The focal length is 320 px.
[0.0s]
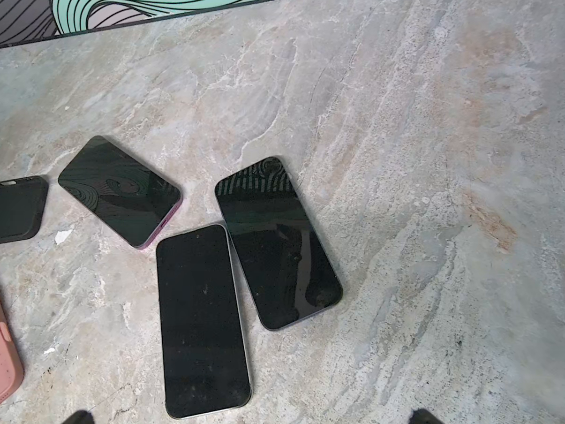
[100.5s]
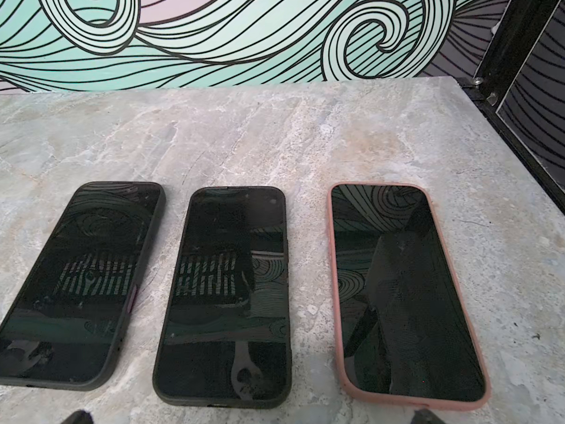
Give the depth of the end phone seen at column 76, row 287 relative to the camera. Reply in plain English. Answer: It's about 8.1 inches away.
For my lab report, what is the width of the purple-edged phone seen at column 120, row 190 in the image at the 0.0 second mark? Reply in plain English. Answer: 2.8 inches or so.
